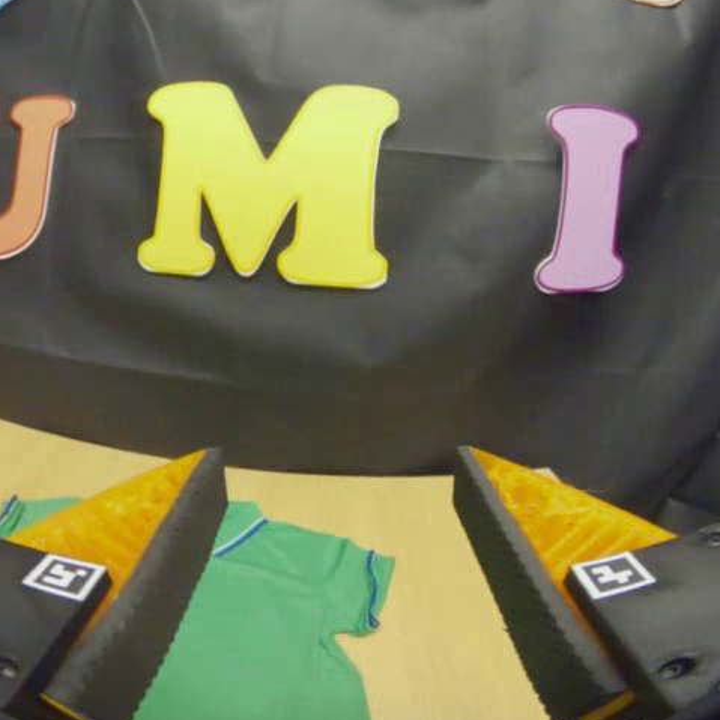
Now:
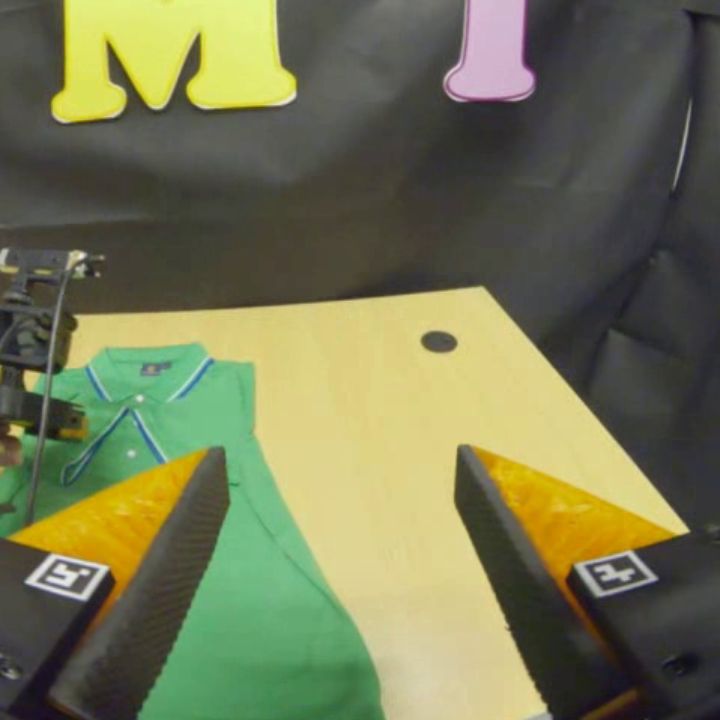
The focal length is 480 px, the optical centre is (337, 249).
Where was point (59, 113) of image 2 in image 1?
[145, 260]
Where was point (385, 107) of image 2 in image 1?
[474, 297]
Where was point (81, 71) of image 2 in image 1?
[173, 221]
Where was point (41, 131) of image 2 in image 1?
[124, 273]
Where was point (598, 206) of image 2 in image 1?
[673, 388]
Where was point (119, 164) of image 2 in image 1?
[199, 321]
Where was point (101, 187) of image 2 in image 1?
[177, 341]
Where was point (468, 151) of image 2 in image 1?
[552, 339]
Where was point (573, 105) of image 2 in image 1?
[657, 288]
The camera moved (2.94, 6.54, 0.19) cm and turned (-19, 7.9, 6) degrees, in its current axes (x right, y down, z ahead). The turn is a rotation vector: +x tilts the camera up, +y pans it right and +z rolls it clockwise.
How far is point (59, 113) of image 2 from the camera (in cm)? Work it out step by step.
In image 1: (145, 260)
Lens distortion: too large to triangulate
Depth by eye ≈ 58.4 cm
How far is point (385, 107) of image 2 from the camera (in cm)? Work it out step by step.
In image 1: (474, 297)
Lens distortion: too large to triangulate
Depth by eye ≈ 65.3 cm
